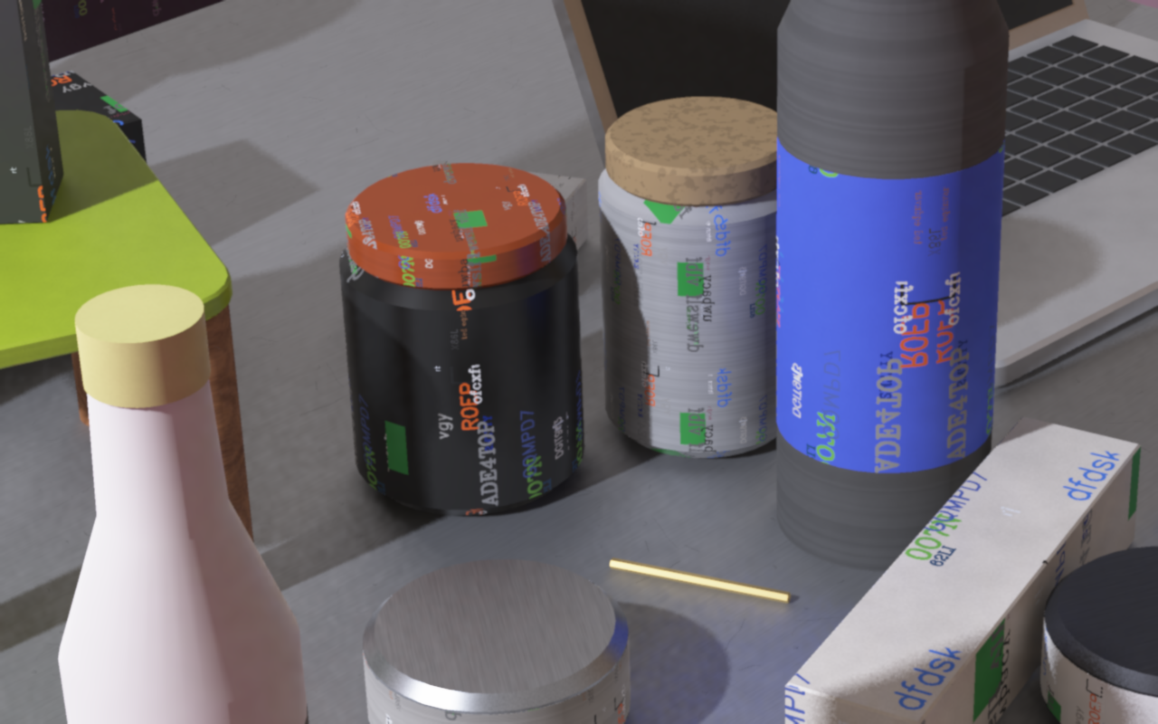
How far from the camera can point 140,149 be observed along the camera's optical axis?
1161mm

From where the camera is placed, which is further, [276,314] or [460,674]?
[276,314]

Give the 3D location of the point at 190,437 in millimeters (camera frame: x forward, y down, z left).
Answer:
(649, 18, 91)

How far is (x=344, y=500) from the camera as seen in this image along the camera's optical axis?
101.6 cm

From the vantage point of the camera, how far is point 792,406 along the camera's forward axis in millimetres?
954

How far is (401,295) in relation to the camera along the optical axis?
3.159 feet

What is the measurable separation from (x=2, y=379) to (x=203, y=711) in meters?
0.473

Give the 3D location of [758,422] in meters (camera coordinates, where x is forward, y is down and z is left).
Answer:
(1.027, 0.022, -0.067)

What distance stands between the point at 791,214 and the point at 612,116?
292 mm

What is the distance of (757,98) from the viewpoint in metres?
1.251

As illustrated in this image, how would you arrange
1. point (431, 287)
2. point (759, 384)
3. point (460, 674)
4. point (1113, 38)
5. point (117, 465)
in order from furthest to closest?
point (1113, 38), point (759, 384), point (431, 287), point (460, 674), point (117, 465)

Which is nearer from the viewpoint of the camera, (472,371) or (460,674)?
(460,674)

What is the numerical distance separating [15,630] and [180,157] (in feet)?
1.307

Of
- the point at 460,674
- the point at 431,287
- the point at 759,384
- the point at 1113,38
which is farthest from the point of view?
the point at 1113,38

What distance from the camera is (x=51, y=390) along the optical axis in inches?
43.26

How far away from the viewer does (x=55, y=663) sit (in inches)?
36.54

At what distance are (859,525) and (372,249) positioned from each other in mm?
195

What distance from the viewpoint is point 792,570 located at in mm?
964

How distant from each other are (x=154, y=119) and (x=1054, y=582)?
23.58 inches

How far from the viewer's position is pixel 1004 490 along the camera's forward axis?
0.930 m

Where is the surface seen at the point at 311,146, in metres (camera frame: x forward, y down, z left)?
(1.305, -0.102, 0.127)

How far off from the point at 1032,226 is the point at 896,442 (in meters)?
0.266
